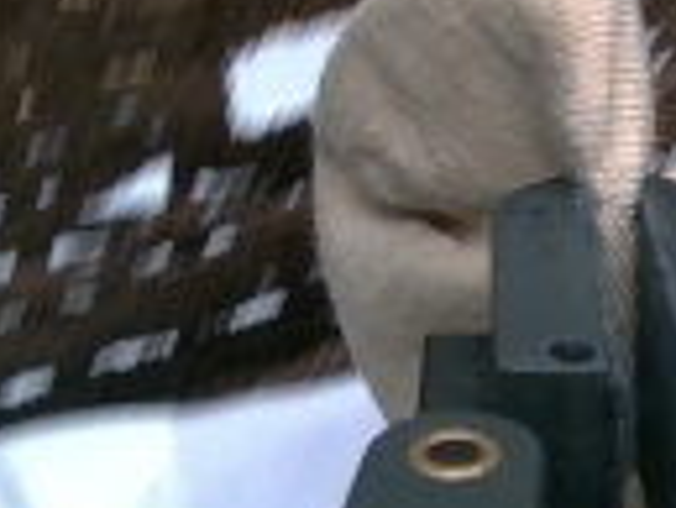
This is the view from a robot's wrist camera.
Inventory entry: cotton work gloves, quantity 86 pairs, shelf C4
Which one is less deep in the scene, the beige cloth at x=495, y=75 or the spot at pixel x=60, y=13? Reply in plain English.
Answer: I'd say the beige cloth at x=495, y=75.
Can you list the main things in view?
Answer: beige fabric item, dark gripper parts, brown-and-white patterned surface, plain white area
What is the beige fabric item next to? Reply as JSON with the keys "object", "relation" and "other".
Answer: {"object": "beige fabric item", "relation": "next to", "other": "dark gripper parts"}
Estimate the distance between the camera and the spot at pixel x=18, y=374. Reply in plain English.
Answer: 24.4 centimeters.
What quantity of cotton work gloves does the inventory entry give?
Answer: 86 pairs
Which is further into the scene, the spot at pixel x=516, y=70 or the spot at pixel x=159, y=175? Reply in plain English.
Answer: The spot at pixel x=159, y=175 is deeper.
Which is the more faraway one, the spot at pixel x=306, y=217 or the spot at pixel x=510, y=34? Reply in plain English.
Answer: The spot at pixel x=306, y=217, I'd say.
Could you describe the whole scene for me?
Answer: A close-up, blurry view shows a beige knitted-looking fabric item up against dark gripper parts. Behind it is a dark brown surface broken up by many pale patches, with a bright white area at the lower left.
